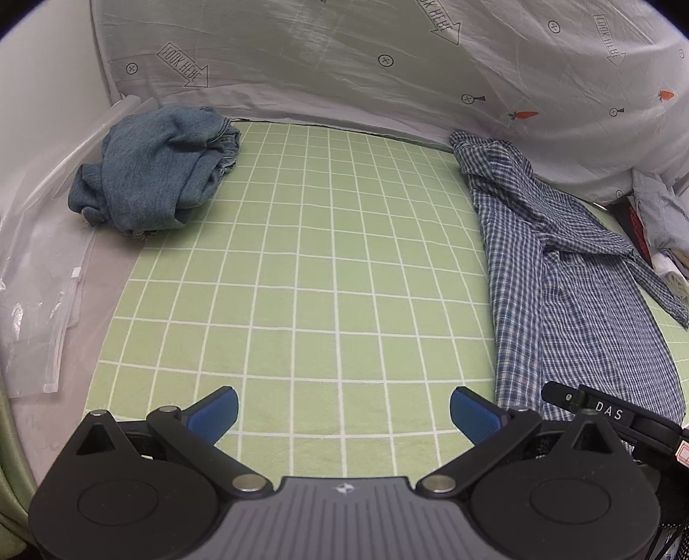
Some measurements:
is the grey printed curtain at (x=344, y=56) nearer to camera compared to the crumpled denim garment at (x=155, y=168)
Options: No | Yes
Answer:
No
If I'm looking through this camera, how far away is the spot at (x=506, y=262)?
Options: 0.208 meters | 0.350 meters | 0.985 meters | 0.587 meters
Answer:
0.350 meters
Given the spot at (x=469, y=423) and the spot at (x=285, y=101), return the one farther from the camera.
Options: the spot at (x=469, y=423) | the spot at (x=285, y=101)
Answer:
the spot at (x=285, y=101)
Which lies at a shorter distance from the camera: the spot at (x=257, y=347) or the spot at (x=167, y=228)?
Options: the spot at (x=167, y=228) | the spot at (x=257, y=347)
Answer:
the spot at (x=257, y=347)
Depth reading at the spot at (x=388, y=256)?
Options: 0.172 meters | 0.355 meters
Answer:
0.355 meters
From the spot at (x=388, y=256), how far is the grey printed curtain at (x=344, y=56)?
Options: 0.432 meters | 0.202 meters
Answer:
0.432 meters
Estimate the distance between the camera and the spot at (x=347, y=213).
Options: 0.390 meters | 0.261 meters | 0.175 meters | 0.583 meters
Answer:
0.390 meters
